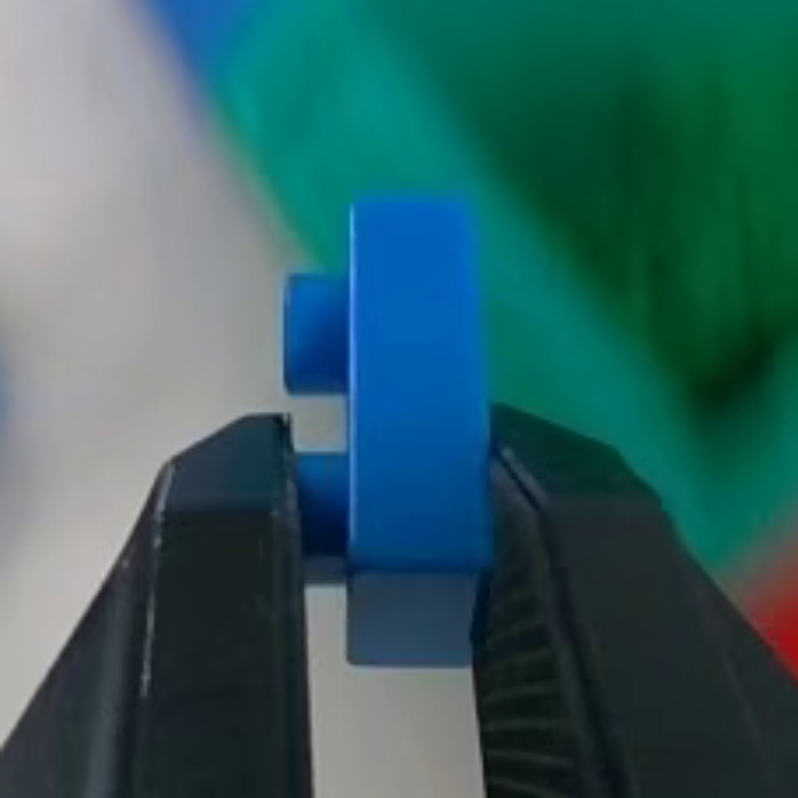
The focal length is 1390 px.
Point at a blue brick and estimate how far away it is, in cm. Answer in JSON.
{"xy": [404, 414], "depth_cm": 8.9}
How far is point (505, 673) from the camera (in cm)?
7.9
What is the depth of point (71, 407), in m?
0.219
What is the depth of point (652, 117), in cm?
23.3
